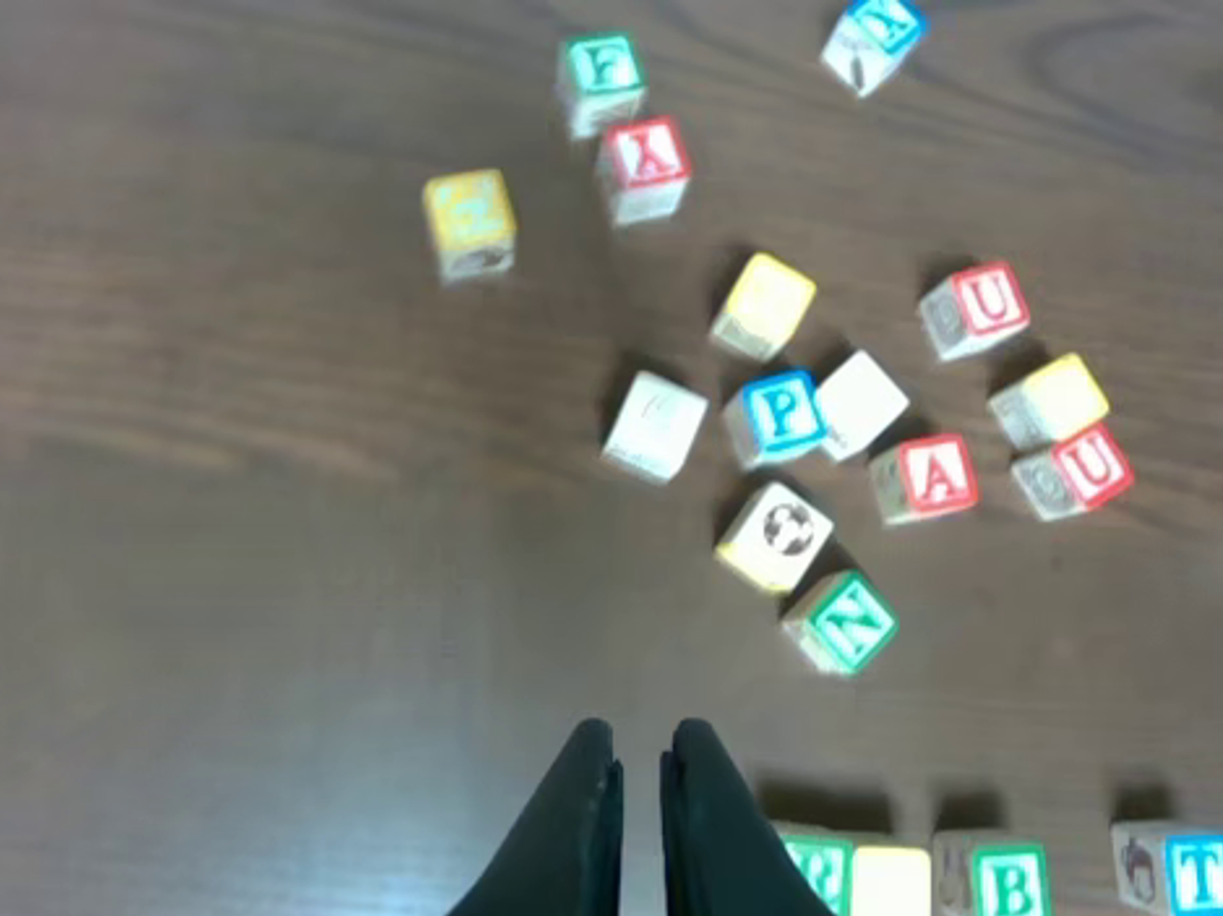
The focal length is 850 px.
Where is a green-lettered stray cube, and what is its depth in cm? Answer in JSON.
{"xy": [840, 622], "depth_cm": 32.5}
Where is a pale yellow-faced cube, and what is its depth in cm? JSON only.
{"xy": [770, 298], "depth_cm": 34.9}
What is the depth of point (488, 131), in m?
0.378
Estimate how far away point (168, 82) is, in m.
0.359
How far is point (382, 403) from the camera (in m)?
0.344
